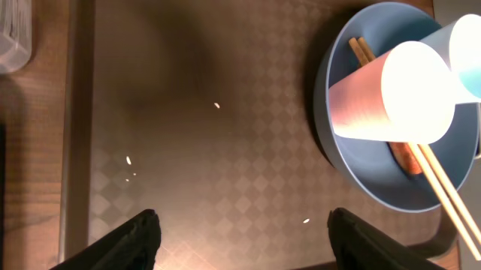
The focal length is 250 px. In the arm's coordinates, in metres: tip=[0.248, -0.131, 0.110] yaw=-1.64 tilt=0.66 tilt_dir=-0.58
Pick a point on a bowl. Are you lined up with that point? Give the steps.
Bowl: pixel (391, 23)
Where the gripper would land, going straight down: (191, 188)
Error right in the image ~ 0.196 m
Error up in the image ~ 0.169 m
Image right, in the arm's axes = (cos(yaw), sin(yaw)) = (cos(-1.64), sin(-1.64)) = (-0.069, -0.998)
Image up, in the arm's axes = (-sin(yaw), cos(yaw)) = (0.998, -0.069)
Move = error right * image right + error up * image up = 0.196 * (-0.069, -0.998) + 0.169 * (0.998, -0.069) = (0.155, -0.207) m
Target = tip + move = (0.248, -0.131) + (0.155, -0.207) = (0.403, -0.338) m
Distance to move = sqrt(0.155**2 + (-0.207)**2) = 0.259 m
Lined up (within 0.02 m)? 0.259 >= 0.02, so no
